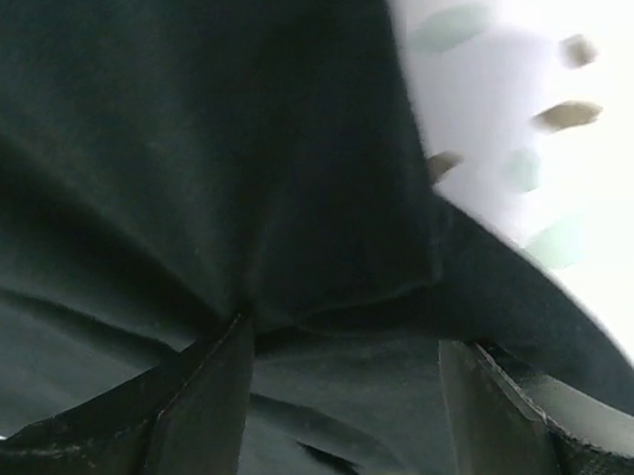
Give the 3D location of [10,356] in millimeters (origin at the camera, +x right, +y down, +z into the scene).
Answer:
(-92, 36, 169)

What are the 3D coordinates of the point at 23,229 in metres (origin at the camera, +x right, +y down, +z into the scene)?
(-0.062, -0.002, 0.120)

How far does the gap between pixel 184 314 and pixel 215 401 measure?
34 mm

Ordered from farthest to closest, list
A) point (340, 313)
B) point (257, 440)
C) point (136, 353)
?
point (257, 440) > point (136, 353) > point (340, 313)

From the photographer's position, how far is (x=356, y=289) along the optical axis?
0.122m

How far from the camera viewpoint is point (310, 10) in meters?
0.083

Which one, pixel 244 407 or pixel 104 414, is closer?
pixel 104 414

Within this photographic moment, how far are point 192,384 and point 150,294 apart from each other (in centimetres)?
4.2

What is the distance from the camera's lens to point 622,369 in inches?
6.06

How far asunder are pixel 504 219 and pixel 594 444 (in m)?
0.062

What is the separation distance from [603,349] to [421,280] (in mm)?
65

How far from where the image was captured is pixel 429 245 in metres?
0.113

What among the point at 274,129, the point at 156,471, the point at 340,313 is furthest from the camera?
the point at 340,313

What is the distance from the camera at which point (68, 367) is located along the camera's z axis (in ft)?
0.544

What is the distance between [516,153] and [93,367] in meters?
0.130

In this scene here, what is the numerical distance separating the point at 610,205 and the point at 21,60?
11.1cm

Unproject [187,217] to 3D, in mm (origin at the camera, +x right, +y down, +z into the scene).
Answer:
(-26, -4, 114)

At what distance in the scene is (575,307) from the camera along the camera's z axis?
5.13 inches

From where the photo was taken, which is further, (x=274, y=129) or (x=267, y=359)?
(x=267, y=359)

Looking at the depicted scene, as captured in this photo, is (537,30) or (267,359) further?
(267,359)

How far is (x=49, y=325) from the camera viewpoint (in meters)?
0.147

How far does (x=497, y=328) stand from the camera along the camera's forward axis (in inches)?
4.93

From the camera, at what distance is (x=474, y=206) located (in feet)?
0.375
